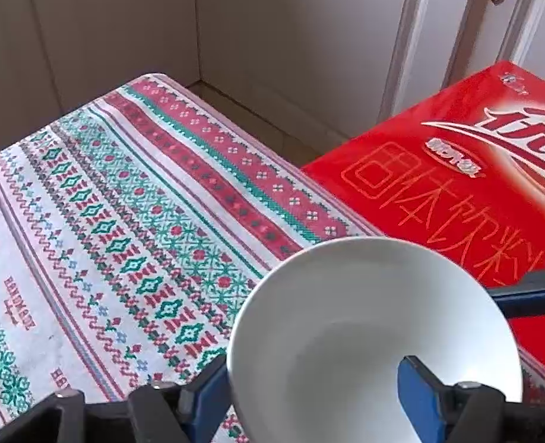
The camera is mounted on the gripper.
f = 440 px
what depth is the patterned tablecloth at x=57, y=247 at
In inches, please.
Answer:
Approximately 9.5 inches.
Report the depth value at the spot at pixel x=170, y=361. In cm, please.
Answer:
Approximately 20.0 centimetres.
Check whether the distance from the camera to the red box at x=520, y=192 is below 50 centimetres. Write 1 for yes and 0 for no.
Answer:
1
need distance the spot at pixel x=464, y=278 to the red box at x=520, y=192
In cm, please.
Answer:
Approximately 16.8 centimetres.
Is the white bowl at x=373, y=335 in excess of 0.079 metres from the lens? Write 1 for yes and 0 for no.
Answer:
1
